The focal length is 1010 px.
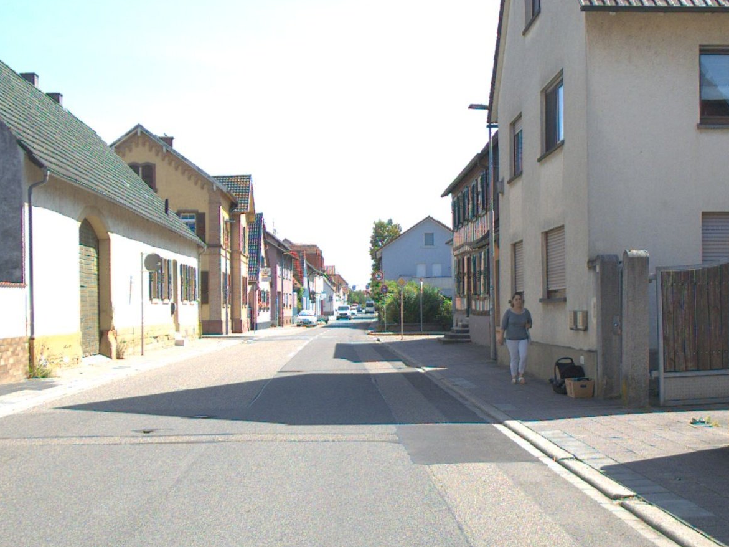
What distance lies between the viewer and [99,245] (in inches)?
1188

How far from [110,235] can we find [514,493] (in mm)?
23798

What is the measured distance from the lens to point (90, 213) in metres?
27.6

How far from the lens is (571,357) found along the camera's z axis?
17264 millimetres

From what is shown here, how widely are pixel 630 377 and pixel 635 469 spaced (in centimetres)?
491

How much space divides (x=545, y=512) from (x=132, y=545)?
297 cm

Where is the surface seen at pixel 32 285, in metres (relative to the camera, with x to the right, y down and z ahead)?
(-7.15, 0.25, 21.90)

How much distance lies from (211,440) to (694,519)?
6.39 meters

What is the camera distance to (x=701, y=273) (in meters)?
14.0

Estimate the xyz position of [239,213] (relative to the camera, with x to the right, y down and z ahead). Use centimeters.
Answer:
(-810, -370, 6543)

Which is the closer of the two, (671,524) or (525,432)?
(671,524)

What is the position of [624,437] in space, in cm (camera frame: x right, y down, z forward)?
(291, 174, 1109)

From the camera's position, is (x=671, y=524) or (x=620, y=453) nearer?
(x=671, y=524)

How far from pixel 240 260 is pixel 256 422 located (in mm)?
53066

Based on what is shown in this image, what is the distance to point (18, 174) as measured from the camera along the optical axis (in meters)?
21.9

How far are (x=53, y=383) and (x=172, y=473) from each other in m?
12.4

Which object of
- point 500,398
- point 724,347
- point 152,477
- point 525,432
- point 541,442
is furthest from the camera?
point 500,398

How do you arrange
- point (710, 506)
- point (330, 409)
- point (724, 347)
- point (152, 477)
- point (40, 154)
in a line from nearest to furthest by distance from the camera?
point (710, 506), point (152, 477), point (724, 347), point (330, 409), point (40, 154)

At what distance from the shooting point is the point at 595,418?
41.9 ft

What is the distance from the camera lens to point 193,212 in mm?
59537

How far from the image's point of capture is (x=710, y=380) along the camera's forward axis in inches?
550

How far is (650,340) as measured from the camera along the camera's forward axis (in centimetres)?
1615

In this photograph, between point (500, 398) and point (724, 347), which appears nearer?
point (724, 347)
